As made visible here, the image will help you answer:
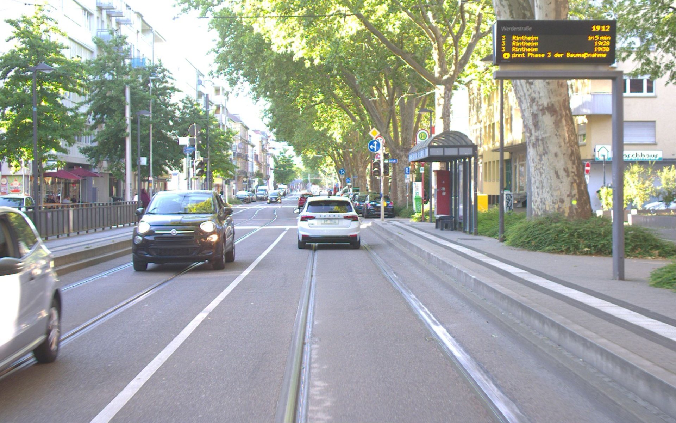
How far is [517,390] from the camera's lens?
9303 mm

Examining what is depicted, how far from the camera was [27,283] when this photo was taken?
9568 millimetres

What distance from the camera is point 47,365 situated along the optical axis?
35.4 ft

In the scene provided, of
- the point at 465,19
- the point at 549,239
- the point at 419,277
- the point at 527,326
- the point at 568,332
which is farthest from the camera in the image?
the point at 465,19

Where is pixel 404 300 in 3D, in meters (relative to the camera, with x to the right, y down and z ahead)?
(0.97, 1.31, 17.08)

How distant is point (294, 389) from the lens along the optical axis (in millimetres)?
9361

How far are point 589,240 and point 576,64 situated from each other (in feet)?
27.4

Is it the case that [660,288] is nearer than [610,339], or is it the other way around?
[610,339]

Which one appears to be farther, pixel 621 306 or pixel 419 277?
pixel 419 277

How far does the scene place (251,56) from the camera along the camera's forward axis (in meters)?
70.1

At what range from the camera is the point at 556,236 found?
24.6m

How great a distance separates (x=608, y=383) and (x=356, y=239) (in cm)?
2340

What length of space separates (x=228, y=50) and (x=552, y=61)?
63032 mm

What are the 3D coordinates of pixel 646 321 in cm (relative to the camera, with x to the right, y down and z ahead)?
(290, 106, 1123)

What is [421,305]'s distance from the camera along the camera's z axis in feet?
54.6

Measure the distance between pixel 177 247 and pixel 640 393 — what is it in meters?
16.4

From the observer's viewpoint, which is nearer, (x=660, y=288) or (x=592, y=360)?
(x=592, y=360)

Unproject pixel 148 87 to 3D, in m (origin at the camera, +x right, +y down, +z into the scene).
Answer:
(-11.85, -7.47, 76.13)

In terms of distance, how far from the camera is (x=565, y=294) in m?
14.1

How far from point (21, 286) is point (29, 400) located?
94cm

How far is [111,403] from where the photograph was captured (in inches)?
341

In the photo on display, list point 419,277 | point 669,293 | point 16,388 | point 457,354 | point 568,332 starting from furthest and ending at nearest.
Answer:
point 419,277 → point 669,293 → point 457,354 → point 568,332 → point 16,388

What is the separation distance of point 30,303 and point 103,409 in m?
1.55
